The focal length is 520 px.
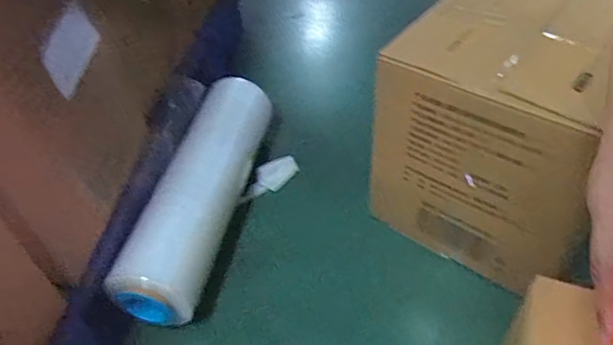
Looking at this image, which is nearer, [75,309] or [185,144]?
[75,309]

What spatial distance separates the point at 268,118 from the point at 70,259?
49.6cm

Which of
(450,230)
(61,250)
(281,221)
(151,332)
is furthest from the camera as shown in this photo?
(281,221)

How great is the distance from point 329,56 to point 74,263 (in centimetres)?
120.4

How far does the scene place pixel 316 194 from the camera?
104.8cm

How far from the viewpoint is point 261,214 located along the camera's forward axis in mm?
982

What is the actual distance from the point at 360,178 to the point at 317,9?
71.8cm

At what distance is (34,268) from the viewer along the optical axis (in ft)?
2.22

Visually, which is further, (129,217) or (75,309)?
(129,217)

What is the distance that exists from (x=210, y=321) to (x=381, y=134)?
0.40 m

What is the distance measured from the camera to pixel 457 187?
0.78m

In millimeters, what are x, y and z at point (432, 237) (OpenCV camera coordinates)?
(215, 111, 881)

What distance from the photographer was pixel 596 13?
2.409 feet

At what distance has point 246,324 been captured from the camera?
2.734 ft

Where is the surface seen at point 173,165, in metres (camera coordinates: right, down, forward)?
(-0.229, -0.012, 0.890)

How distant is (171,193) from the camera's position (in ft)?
2.83

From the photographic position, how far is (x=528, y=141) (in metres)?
0.65

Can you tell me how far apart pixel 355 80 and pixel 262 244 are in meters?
1.09

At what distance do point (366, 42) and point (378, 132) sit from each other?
1.13m

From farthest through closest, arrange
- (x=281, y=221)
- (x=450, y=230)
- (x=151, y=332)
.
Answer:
1. (x=281, y=221)
2. (x=450, y=230)
3. (x=151, y=332)

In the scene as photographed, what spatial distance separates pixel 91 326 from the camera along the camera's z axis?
72.8 centimetres

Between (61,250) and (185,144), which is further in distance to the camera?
(185,144)

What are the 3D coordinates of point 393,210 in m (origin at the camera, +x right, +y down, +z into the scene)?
(0.150, 0.065, 0.887)
